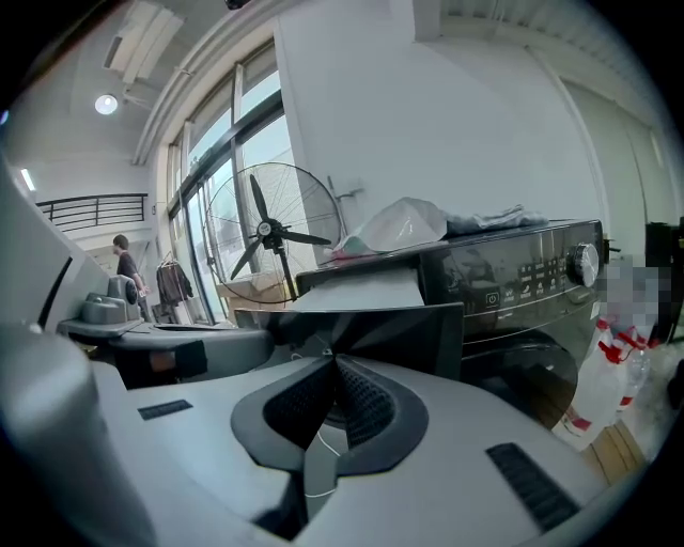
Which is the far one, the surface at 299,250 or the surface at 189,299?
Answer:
The surface at 189,299.
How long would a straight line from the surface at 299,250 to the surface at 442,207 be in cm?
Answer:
92.4 centimeters.
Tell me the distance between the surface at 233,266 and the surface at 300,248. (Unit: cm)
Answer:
124.8 centimeters.
